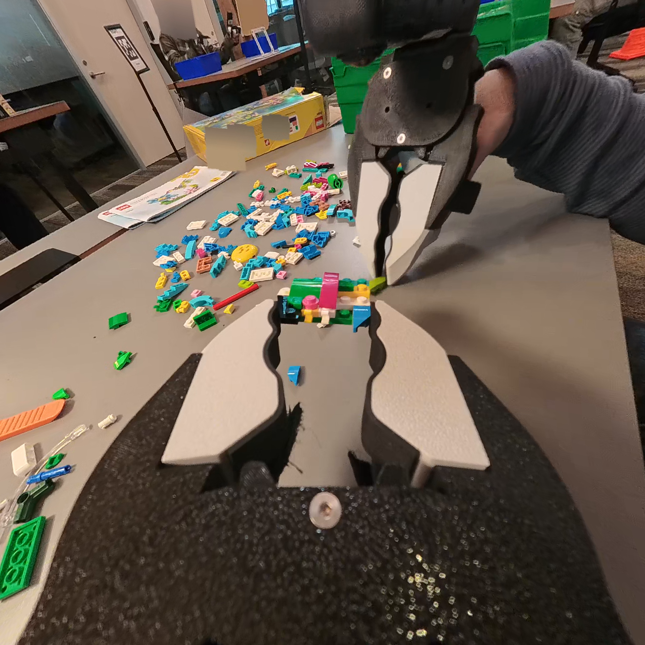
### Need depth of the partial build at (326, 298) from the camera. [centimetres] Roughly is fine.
13 cm

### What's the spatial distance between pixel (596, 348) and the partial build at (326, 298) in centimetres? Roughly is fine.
17 cm

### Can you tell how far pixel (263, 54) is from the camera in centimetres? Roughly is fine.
219 cm

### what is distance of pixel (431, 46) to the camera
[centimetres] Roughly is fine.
16 cm

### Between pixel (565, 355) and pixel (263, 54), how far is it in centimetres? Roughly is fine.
304 cm

